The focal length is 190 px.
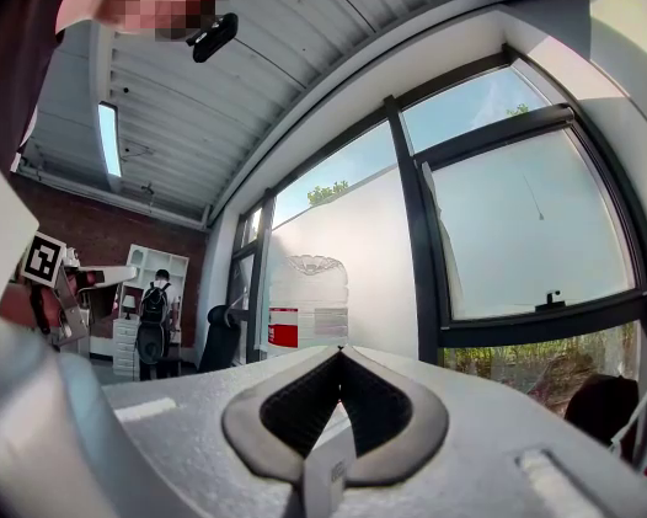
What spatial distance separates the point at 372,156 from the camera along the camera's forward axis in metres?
1.141

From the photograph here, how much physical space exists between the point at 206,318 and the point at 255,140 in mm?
2330

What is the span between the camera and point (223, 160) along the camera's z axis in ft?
6.856

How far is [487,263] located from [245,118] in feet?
7.266

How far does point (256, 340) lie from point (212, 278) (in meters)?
1.246

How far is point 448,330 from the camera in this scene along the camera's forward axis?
23.29 inches

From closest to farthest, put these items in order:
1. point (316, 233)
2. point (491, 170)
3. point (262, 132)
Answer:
point (491, 170) < point (316, 233) < point (262, 132)

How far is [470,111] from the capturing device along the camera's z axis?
0.680 meters

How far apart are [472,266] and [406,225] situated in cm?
37.7

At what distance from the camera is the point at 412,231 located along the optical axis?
0.753 m

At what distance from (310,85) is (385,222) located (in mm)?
1298

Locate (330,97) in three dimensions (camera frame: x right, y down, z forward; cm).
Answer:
(2.2, -118.7, 111.2)

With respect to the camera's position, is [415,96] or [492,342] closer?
[492,342]

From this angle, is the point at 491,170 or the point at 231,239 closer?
the point at 491,170

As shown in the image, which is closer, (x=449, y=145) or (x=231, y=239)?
(x=449, y=145)

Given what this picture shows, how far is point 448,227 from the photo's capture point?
2.263ft

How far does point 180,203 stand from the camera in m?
3.016

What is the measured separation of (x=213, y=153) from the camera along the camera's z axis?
195.1 centimetres

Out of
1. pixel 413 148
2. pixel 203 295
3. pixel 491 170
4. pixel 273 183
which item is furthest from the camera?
pixel 203 295

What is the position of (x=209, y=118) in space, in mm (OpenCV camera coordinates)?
(-1186, -1394, 1476)

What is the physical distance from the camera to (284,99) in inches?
52.83

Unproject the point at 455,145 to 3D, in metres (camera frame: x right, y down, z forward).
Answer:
(0.609, -0.536, 0.660)

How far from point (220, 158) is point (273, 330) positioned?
242.1 centimetres
